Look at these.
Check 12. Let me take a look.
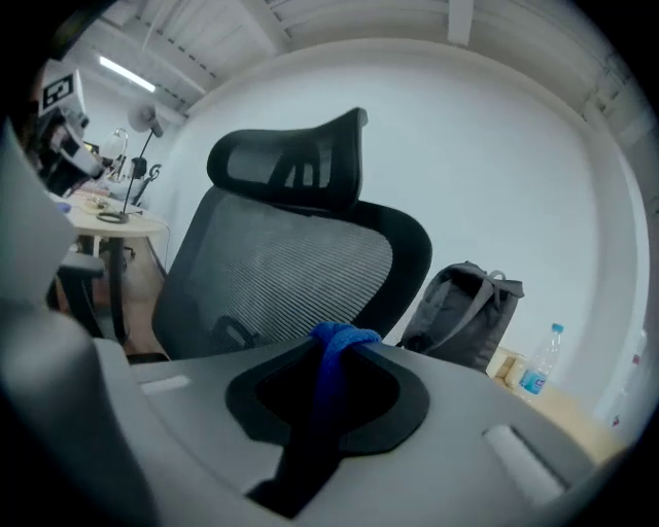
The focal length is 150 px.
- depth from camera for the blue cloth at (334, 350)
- 89 mm or so.
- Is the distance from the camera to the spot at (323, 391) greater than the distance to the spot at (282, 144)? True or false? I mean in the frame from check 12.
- false
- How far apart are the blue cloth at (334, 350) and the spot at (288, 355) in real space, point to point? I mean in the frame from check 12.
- About 30 mm.
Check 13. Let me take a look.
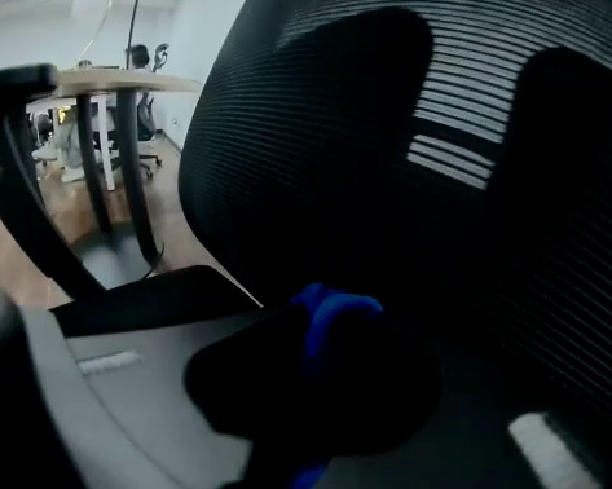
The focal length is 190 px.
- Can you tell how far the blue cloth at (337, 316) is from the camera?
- The camera is 98 mm from the blue cloth at (337, 316).
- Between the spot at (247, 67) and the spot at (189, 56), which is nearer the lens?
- The spot at (247, 67) is closest.
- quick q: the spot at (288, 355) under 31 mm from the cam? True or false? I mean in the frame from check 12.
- false
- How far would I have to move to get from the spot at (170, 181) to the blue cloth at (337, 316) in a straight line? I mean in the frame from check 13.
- Around 1946 mm, point to point.
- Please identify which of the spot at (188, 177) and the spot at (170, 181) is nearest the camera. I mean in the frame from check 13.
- It's the spot at (188, 177).
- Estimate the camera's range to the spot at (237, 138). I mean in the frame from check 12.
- Maybe 257 mm.
